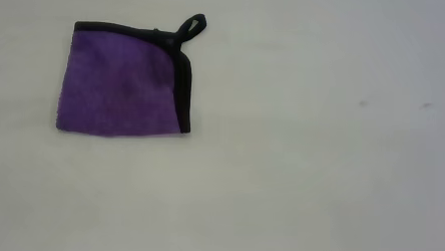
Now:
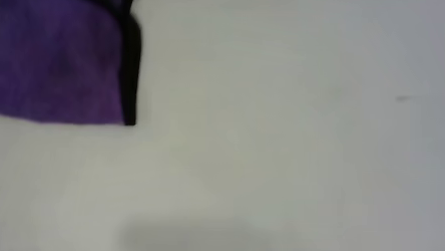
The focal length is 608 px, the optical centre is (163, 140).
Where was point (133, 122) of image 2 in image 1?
[188, 132]
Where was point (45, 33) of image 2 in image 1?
[111, 67]
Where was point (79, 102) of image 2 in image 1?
[141, 118]
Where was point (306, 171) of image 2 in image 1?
[352, 166]
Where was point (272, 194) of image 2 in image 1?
[323, 186]
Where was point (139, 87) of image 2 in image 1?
[192, 107]
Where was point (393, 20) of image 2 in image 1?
[410, 47]
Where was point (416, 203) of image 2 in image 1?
out of view
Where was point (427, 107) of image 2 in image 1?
out of view
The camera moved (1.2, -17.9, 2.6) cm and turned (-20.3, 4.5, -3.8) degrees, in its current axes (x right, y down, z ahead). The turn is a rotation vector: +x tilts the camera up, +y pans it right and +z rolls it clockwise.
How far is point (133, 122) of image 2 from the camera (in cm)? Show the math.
Same point in image 1: (188, 132)
Lens distortion: small
With the camera's turn undone = (188, 132) rotated by (20.3, -4.5, 3.8) degrees = (148, -94)
Shift in y = -94 − 122 = -216 px
Pixels from centre = -94 − 140 = -234 px
Depth = (focal length × move down − pixels from centre × move ahead) ÷ shift = (608 × (-17.9) − (-234) × 2.6) ÷ (-216) = (-10883.2 − (-608.4)) ÷ (-216) = -10274.8 ÷ (-216) = 47.6 cm
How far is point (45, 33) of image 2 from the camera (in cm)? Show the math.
Same point in image 1: (111, 67)
Lens distortion: small
With the camera's turn undone = (111, 67) rotated by (20.3, -4.5, 3.8) degrees = (66, -179)
Shift in y = -179 − 33 = -212 px
Pixels from centre = -179 − 140 = -319 px
Depth = (focal length × move down − pixels from centre × move ahead) ÷ shift = (608 × (-17.9) − (-319) × 2.6) ÷ (-212) = (-10883.2 − (-829.4)) ÷ (-212) = -10053.8 ÷ (-212) = 47.4 cm
